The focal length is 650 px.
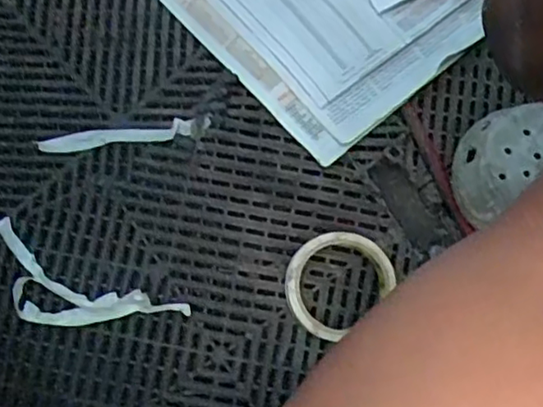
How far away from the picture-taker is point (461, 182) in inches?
22.88

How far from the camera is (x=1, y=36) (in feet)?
2.072

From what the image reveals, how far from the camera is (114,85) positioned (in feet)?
2.056

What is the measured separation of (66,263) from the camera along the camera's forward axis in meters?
0.576

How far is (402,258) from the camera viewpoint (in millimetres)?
608

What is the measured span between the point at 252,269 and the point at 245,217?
0.048 meters

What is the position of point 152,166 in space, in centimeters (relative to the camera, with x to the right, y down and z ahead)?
(-11.1, -3.5, 60.6)

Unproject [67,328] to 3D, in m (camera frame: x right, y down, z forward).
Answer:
(-0.177, 0.109, 0.563)

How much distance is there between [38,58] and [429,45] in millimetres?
379

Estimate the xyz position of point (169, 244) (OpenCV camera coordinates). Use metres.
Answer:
(-0.092, 0.037, 0.586)

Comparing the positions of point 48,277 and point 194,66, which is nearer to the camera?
point 48,277

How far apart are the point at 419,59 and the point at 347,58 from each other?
0.242ft

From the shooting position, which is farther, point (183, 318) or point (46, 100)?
point (46, 100)

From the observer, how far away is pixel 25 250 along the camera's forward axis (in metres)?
0.568

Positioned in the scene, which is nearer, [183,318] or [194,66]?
[183,318]

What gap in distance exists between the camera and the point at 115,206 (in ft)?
1.951

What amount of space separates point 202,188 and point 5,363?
22.9 centimetres

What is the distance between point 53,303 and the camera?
1.850 ft

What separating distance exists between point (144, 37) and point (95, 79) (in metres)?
0.064

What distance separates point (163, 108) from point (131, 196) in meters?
0.094

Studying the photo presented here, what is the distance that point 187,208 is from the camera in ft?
1.948
